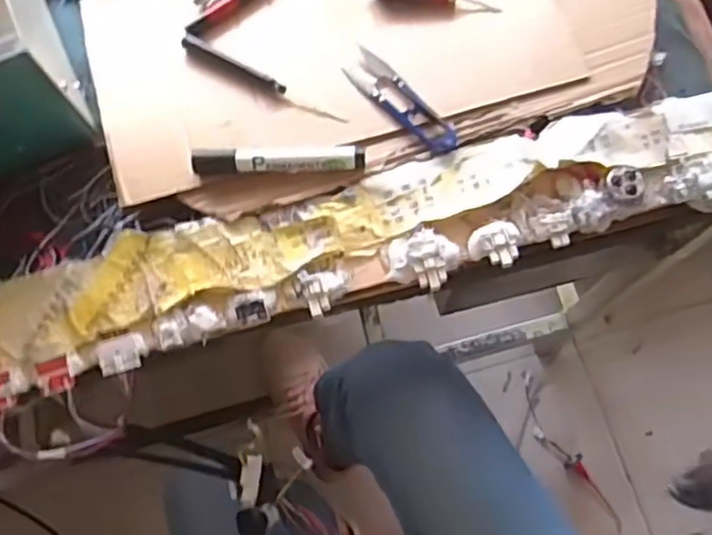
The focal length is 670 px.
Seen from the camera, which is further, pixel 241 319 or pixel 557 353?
pixel 557 353

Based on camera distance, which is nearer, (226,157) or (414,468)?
(226,157)

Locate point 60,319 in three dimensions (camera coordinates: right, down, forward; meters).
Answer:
(-0.220, 0.038, 0.500)

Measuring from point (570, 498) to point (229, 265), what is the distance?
938 mm

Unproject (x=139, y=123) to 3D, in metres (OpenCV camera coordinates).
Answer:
(-0.175, -0.116, 0.543)

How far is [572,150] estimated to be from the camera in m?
0.520

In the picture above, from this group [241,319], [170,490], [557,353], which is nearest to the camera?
[241,319]

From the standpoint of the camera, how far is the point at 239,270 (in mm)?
502

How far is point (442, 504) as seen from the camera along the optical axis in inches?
22.17

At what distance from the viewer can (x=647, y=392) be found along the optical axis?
1.290 meters

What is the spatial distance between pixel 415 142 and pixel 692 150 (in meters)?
0.212

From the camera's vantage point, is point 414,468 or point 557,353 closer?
point 414,468

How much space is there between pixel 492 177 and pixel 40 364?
36.4 cm

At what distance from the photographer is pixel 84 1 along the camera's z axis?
22.97 inches

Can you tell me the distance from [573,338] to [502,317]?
0.177 meters

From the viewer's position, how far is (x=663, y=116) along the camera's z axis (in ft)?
1.718

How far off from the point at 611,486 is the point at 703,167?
0.847 metres

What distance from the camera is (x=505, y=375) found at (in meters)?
1.250

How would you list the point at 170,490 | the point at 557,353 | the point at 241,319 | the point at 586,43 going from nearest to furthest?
the point at 241,319, the point at 586,43, the point at 170,490, the point at 557,353

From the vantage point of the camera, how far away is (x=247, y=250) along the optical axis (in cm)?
50.7

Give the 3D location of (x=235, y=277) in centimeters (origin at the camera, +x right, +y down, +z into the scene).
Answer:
(-9.0, 0.7, 50.1)

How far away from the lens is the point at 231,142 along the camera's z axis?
53.3cm

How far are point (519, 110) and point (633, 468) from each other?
0.917m
